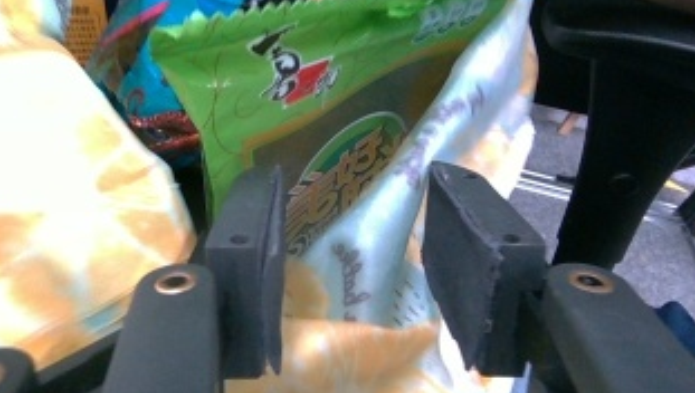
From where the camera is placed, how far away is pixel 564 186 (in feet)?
4.30

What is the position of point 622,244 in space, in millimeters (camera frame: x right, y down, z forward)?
(266, 46, 496)

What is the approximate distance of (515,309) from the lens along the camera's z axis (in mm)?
83

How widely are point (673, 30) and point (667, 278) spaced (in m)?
1.00

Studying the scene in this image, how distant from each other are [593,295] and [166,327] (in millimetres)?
58

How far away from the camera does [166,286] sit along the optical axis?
0.230 ft

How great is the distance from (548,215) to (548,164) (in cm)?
20.6

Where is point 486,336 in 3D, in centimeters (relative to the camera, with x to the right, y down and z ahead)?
(2.3, 2.3, 8.4)

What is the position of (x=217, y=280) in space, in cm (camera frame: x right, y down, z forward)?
(-2.1, 1.3, 7.6)

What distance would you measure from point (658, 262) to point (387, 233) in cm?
129.8

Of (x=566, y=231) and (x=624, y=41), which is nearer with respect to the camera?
(x=624, y=41)

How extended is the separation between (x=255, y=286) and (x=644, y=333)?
2.09 inches

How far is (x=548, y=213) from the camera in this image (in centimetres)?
122.5

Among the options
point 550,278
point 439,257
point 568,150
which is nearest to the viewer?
point 550,278

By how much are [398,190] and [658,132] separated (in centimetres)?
38.0

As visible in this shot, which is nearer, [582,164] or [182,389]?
[182,389]

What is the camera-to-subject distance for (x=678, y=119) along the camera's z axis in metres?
0.40

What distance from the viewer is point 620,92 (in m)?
0.40

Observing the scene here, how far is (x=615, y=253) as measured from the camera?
0.50 metres

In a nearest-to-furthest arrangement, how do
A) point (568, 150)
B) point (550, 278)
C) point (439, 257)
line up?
1. point (550, 278)
2. point (439, 257)
3. point (568, 150)

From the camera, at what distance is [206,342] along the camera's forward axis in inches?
2.33

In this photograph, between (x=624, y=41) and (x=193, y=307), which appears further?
(x=624, y=41)

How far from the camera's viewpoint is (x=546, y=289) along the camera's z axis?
0.244 feet
